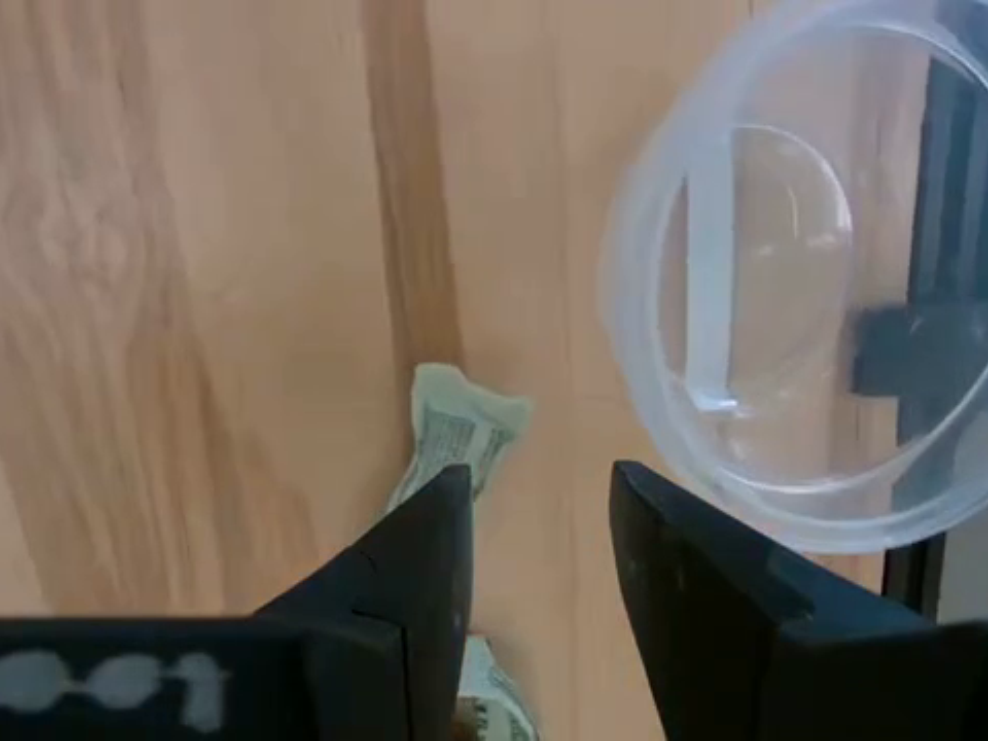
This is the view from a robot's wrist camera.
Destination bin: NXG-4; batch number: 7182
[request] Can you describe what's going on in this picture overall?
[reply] A dark two-fingered gripper reaches in from the bottom of the view over a wooden surface with visible grain. A small pale wrapper with printing on it lies near the left finger, and part of another printed item shows at the bottom edge. A see-through round container is at the upper right, with some dark and grey shapes along the right edge.
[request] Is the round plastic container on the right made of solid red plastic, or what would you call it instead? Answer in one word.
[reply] Clear
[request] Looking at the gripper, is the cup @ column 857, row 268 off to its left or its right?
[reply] right
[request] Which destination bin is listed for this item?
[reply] The destination bin listed is NXG-4.
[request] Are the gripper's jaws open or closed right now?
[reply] They are open.
